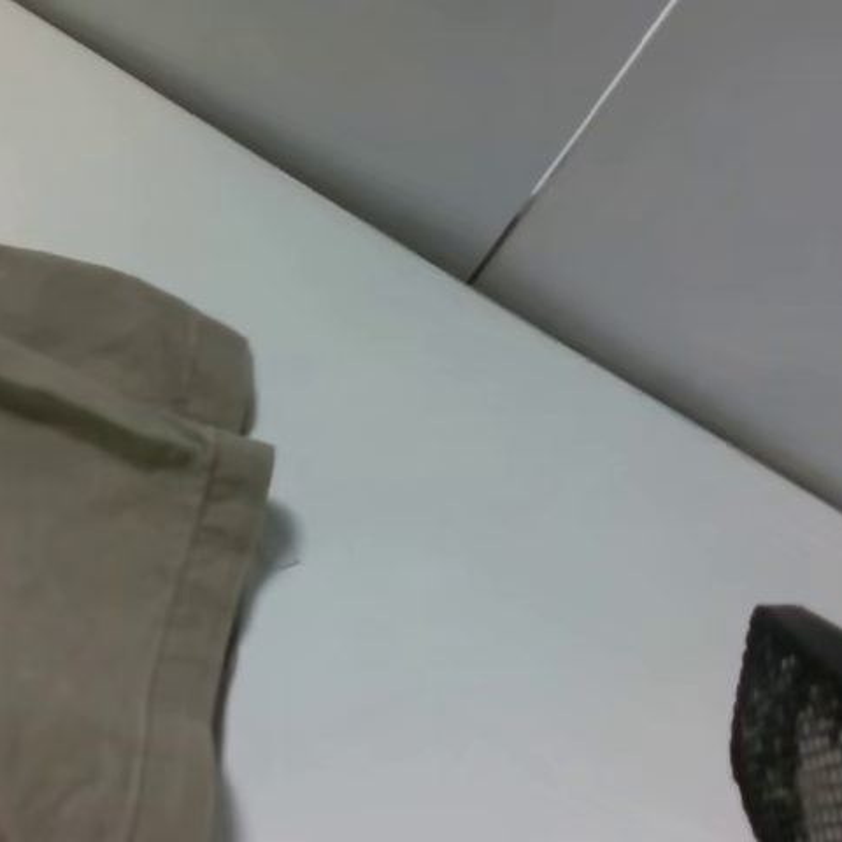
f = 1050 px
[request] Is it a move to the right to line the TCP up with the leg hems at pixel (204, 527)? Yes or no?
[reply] no
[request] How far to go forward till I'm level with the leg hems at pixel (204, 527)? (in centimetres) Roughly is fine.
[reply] 23 centimetres
